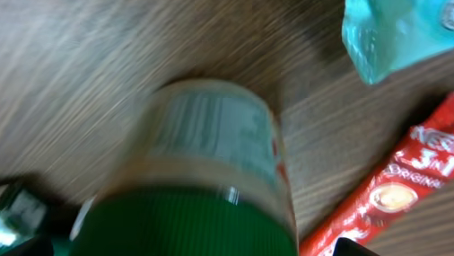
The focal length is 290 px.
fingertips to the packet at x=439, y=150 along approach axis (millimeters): 33
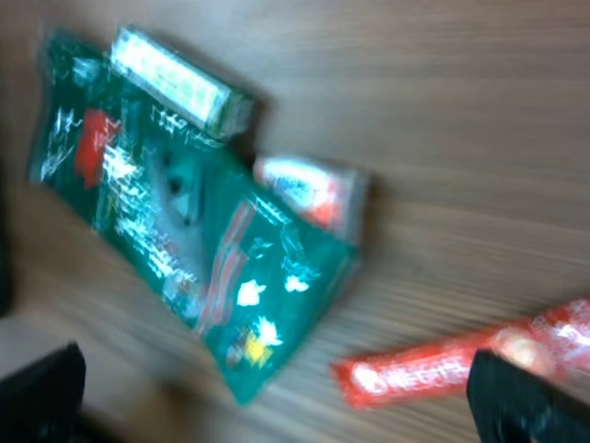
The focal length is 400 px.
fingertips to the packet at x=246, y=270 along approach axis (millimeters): 125
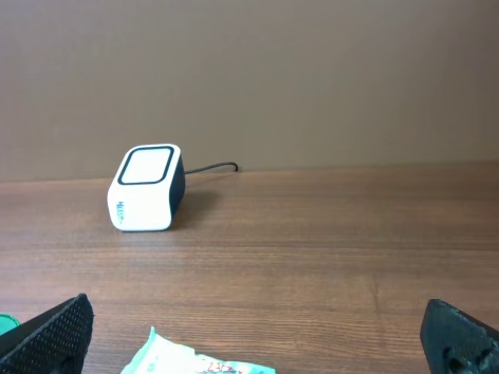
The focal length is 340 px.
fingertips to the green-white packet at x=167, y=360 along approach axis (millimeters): 108
